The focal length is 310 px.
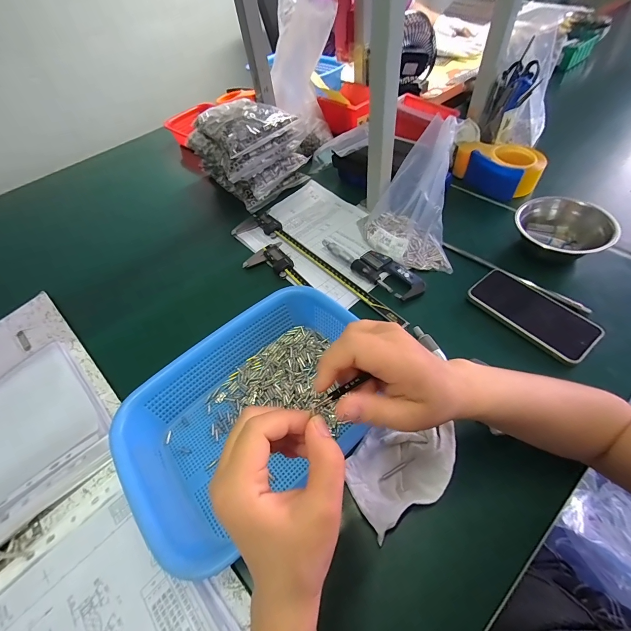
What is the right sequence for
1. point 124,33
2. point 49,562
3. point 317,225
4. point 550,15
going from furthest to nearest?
1. point 124,33
2. point 550,15
3. point 317,225
4. point 49,562

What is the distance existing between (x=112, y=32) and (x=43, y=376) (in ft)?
6.73

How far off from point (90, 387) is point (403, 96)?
83.7 centimetres

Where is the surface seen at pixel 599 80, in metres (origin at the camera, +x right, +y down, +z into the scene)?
(0.840, -0.694, 0.931)

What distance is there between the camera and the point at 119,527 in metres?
0.33

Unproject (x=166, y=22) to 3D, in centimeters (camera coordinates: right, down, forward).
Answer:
(-75.8, -149.2, 160.7)

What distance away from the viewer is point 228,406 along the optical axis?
40.6 cm

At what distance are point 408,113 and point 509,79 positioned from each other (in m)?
0.18

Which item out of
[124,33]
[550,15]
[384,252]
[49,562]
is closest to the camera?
[49,562]

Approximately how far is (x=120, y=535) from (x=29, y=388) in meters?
0.28

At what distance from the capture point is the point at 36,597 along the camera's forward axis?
0.991 ft

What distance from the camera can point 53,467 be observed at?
332 millimetres

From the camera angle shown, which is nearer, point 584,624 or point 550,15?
point 584,624

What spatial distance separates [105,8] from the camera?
1.55 metres

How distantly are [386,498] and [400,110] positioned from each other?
73.7cm

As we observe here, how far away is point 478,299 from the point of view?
0.44 m

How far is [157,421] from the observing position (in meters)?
0.39

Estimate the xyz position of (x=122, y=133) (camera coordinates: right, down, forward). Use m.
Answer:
(-1.221, -1.153, 1.998)

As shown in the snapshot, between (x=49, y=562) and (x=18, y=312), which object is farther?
(x=18, y=312)

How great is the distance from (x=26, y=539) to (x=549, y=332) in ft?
2.13

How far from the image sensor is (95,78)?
5.778ft

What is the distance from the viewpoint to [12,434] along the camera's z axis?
43.8cm
